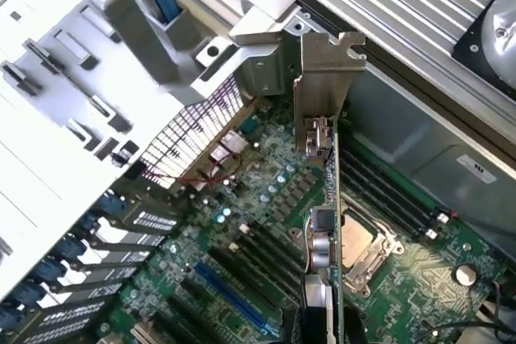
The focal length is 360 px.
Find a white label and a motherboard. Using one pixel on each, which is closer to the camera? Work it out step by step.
White label: at (465, 161), depth ≈ 26.6 cm
Motherboard: at (215, 287), depth ≈ 35.5 cm
Compare the depths: 26.6 < 35.5
Answer: white label
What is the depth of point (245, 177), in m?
0.384
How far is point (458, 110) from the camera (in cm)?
23.5
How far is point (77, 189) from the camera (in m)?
0.229
